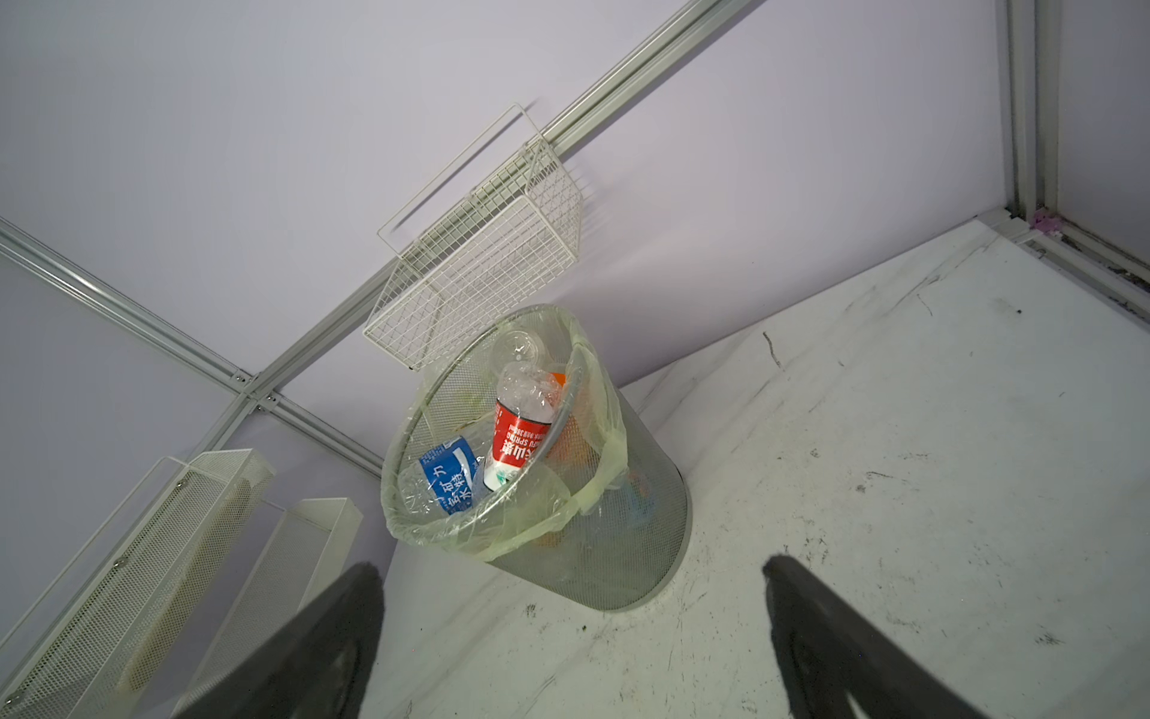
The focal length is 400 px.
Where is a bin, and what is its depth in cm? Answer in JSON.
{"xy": [584, 540], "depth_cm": 38.4}
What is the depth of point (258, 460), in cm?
63.7
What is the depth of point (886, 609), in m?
0.35
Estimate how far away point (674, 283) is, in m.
0.62
